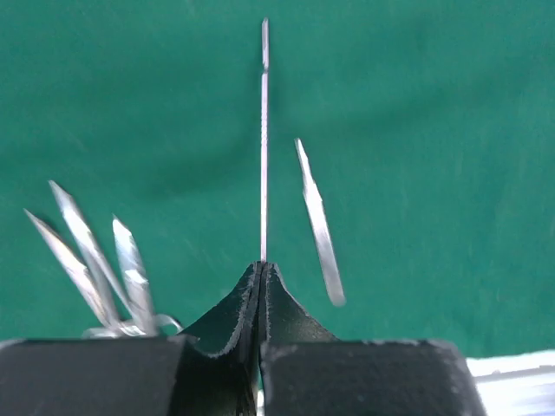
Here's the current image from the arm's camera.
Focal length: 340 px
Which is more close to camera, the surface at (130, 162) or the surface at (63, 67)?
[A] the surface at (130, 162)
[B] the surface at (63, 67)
[B] the surface at (63, 67)
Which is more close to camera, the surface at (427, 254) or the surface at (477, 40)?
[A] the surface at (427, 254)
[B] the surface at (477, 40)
[B] the surface at (477, 40)
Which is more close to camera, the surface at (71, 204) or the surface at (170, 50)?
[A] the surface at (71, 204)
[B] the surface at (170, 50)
[B] the surface at (170, 50)
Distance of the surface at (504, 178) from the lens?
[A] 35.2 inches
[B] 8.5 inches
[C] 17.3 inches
[B] 8.5 inches
